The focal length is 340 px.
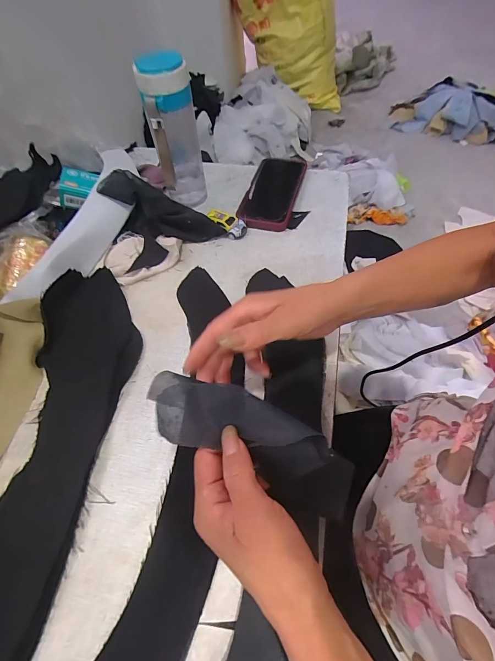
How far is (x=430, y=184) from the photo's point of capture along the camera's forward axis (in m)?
1.179

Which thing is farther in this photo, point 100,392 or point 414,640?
point 100,392

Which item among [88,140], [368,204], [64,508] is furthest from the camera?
[368,204]

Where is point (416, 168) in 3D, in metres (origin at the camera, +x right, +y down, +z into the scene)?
(0.599, -0.576, 1.192)

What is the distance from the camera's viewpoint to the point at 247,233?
493mm

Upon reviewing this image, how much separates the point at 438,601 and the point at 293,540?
168 mm

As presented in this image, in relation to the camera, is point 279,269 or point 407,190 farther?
point 407,190

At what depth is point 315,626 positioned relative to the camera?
0.569 ft

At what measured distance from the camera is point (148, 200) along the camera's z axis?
0.495 m

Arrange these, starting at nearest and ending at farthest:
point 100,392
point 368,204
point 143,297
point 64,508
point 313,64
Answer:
point 64,508
point 100,392
point 143,297
point 368,204
point 313,64

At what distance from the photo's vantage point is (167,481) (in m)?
0.313

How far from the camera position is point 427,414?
1.255ft

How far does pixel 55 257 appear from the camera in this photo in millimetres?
432

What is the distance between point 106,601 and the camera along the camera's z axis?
26.6 cm

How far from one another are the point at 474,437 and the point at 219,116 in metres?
1.246

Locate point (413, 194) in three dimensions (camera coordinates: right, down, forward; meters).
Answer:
(0.570, -0.466, 1.152)

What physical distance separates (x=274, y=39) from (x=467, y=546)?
5.913ft

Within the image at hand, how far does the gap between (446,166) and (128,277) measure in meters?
1.298

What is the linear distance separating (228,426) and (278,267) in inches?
10.81

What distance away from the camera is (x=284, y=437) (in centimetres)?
21.9

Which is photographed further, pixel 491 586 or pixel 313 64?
pixel 313 64

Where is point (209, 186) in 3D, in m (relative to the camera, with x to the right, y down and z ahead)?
(-0.063, -0.241, 0.561)

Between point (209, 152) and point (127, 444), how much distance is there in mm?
1089
